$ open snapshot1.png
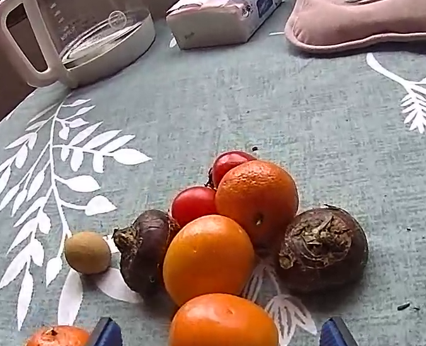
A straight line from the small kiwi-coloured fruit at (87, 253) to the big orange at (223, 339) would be 11.3 cm long.
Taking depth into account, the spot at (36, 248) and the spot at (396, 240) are 23.4 cm apart.
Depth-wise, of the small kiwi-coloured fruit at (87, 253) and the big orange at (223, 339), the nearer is the big orange.
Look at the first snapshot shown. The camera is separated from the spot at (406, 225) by 16.7 cm.
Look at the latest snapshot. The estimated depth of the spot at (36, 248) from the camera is 25.7 cm.
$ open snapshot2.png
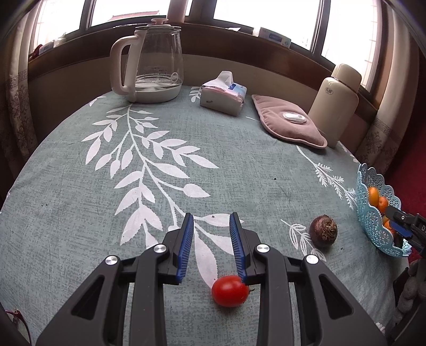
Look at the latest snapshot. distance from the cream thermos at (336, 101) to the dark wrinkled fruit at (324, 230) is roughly 35.5 cm
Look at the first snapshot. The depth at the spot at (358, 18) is 29.6 cm.
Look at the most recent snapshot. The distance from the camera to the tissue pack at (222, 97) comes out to 32.6 cm.
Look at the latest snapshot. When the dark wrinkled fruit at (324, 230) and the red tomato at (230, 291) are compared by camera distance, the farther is the dark wrinkled fruit.
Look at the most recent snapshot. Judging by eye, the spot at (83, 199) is 13.6 cm from the camera.
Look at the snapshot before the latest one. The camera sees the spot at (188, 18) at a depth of 40.4 cm.
